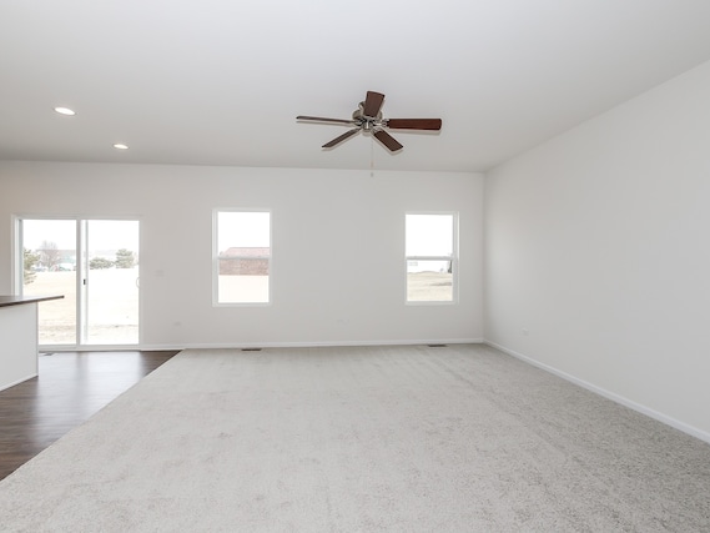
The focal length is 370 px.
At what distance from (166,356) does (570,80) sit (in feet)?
17.9

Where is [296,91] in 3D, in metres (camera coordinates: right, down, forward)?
(-0.50, -1.47, 3.07)

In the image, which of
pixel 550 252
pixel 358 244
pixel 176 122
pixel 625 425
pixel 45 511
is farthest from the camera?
pixel 358 244

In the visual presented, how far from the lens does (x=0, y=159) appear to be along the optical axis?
491 centimetres

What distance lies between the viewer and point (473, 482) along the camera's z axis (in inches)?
85.2

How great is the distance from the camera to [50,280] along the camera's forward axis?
517cm

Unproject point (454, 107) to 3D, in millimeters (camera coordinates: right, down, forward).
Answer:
(924, -1478, 3460)

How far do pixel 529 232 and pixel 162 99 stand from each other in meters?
4.41

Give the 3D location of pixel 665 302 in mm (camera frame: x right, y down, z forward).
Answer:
(2492, 291, 3061)

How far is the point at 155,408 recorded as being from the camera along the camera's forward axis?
10.3 feet

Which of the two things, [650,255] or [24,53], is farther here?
[650,255]

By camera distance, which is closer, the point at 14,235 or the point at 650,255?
the point at 650,255

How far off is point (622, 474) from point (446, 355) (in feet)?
9.50

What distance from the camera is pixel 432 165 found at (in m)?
5.48

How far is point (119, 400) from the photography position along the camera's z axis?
131 inches

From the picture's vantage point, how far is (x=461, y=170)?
582 cm

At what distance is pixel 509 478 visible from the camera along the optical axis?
2.21m

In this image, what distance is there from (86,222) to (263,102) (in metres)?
3.76

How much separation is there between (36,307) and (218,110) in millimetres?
3143

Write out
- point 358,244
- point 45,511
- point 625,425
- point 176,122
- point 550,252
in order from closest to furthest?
point 45,511, point 625,425, point 176,122, point 550,252, point 358,244

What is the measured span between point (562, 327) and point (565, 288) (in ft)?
1.45

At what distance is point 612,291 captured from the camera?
11.7 ft

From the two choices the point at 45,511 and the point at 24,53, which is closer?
the point at 45,511
